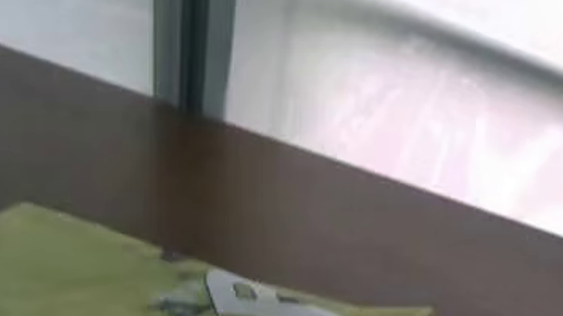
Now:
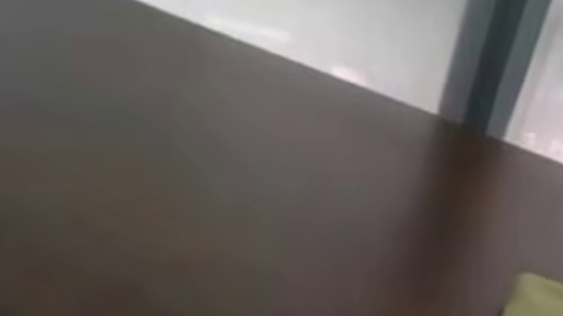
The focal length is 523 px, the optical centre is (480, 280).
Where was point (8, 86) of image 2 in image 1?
out of view
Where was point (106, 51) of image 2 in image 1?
out of view
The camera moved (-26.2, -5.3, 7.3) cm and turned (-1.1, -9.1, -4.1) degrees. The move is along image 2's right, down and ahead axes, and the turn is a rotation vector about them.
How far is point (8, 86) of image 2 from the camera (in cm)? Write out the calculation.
Match in image 1: out of view, so can't triangulate
Depth ~ 31.4 cm
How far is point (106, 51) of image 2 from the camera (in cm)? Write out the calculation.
Match in image 1: out of view, so can't triangulate
Depth ~ 39.0 cm
